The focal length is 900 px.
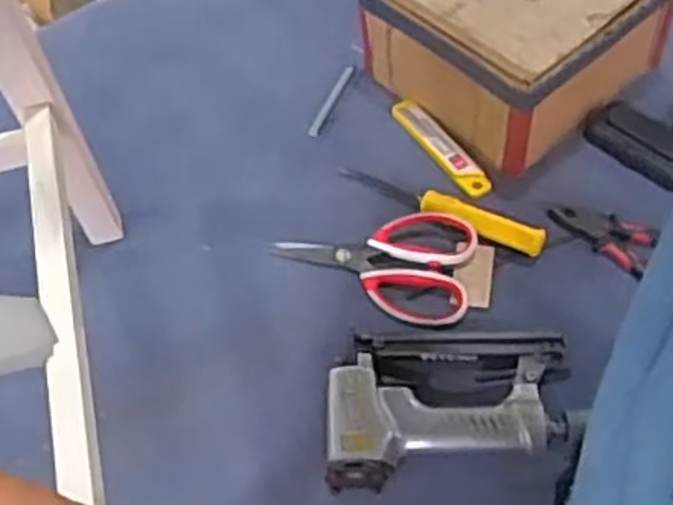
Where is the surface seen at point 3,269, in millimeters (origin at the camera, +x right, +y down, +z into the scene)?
(-315, 17, 842)

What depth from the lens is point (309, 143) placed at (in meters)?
0.914

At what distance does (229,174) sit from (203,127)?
0.238 ft

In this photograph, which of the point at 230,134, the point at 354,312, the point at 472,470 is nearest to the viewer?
the point at 472,470

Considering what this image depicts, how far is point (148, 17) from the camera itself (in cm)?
100.7

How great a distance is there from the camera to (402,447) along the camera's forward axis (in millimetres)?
715

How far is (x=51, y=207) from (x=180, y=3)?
46.8 centimetres

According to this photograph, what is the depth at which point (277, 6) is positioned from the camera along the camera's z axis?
105.5 centimetres

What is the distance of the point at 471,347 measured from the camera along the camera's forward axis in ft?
2.509

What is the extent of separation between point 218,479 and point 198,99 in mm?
414

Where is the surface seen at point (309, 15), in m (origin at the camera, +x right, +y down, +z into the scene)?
(-0.031, -0.280, 1.055)

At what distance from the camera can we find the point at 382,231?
0.840 m

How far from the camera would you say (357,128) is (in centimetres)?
92.3

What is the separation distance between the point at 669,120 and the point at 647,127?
38 mm

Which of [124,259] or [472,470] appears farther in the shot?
[124,259]

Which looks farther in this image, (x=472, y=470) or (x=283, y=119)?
(x=283, y=119)

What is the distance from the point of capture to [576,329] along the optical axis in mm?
777

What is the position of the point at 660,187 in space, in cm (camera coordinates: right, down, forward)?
(30.1, -6.1, 85.1)

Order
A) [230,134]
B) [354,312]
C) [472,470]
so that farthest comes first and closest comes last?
[230,134] > [354,312] > [472,470]

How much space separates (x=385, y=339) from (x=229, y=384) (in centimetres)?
14.3

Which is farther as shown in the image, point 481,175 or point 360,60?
point 360,60

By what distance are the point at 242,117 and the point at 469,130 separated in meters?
0.236

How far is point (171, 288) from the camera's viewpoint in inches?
32.98
